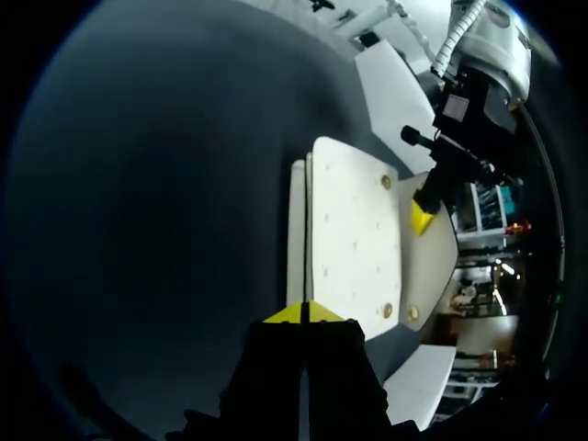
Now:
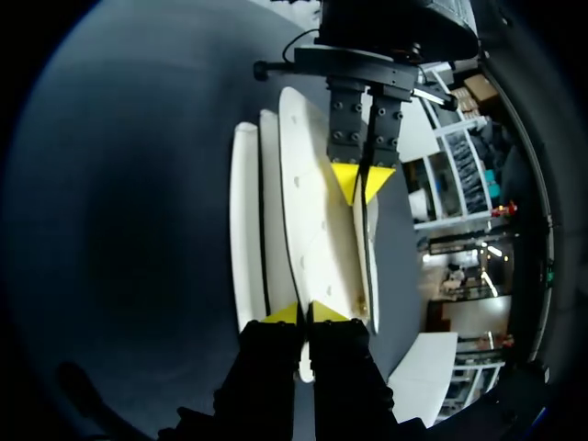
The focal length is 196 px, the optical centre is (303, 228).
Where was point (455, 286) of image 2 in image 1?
[465, 301]
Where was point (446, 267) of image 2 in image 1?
[458, 282]
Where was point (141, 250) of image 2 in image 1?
[186, 254]
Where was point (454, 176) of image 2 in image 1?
[471, 191]
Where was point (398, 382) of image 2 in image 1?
[392, 388]
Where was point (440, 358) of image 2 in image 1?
[436, 370]
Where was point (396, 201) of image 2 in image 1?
hidden
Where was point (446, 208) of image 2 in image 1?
[463, 222]
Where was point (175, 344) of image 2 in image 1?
[207, 328]
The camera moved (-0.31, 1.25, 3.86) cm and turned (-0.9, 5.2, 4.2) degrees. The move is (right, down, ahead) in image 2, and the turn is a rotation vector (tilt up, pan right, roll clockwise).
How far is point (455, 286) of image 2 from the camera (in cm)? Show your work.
In image 1: (465, 301)
Lens distortion: too large to triangulate
Estimated depth ≈ 289.0 cm
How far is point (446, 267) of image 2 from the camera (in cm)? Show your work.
In image 1: (458, 282)
Lens distortion: too large to triangulate
Estimated depth ≈ 308.5 cm
